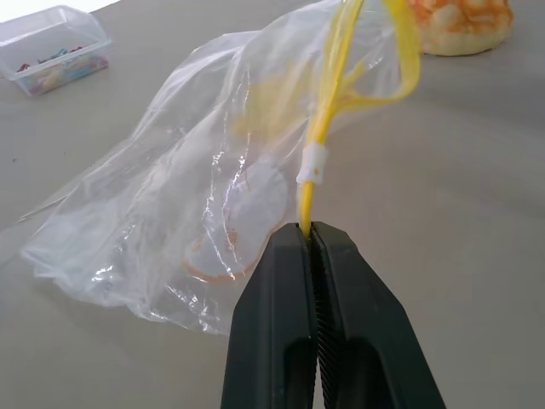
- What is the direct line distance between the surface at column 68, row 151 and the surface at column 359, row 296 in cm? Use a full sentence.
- distance from the surface at column 68, row 151 to the surface at column 359, row 296 is roughly 27 centimeters
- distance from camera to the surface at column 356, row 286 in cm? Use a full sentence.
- Measured from the camera, the surface at column 356, row 286 is 7 centimeters away.
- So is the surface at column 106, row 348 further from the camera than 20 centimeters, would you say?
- no
